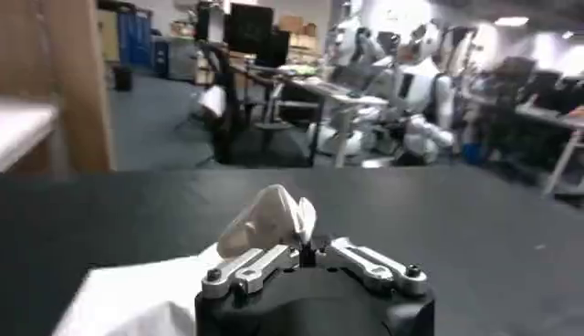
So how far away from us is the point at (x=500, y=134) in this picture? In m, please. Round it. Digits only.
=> 3.62
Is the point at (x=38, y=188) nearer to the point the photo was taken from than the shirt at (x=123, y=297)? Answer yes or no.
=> No.
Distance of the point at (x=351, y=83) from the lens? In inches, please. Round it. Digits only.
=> 82
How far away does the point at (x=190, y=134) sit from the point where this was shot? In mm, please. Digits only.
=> 3276
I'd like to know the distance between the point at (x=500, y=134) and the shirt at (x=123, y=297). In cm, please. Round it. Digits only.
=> 432
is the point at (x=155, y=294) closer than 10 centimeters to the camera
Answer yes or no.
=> No.
